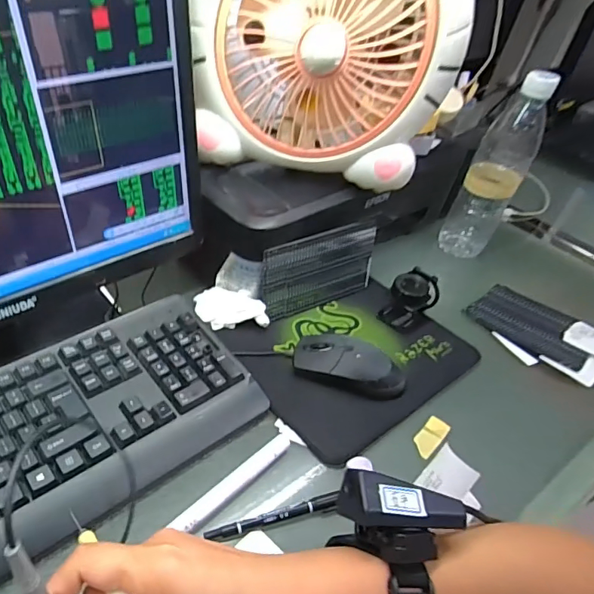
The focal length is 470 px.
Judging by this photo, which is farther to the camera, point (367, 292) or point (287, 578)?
point (367, 292)

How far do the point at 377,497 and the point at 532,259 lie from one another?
638 mm

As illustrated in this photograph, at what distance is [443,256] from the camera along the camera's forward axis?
762 millimetres

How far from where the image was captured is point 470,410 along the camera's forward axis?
596 millimetres

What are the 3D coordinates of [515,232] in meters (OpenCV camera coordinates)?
(0.329, -0.093, 0.814)

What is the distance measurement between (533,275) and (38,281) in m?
0.707

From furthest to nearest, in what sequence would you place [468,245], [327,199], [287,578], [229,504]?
[468,245] > [327,199] > [229,504] > [287,578]

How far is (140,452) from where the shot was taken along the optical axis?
0.367 metres

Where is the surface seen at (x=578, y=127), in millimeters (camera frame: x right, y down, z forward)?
(620, -374, 1235)

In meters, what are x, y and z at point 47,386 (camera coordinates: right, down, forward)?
(-0.218, 0.078, 0.375)

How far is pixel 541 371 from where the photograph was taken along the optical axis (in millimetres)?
573

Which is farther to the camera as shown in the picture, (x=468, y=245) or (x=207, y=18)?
(x=468, y=245)

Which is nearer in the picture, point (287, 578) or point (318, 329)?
point (287, 578)

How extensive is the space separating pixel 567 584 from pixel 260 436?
0.239 meters

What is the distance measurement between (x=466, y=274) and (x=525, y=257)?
124 millimetres

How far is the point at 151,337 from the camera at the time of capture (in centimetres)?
44.2

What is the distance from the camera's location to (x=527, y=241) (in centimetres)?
81.5

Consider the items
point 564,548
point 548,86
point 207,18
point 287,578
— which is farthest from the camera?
point 548,86

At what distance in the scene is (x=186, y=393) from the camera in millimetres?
408

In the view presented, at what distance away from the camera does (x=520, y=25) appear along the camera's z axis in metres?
1.715

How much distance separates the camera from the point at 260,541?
348 millimetres

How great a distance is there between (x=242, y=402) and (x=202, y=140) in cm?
28.0

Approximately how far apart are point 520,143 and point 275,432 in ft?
1.546
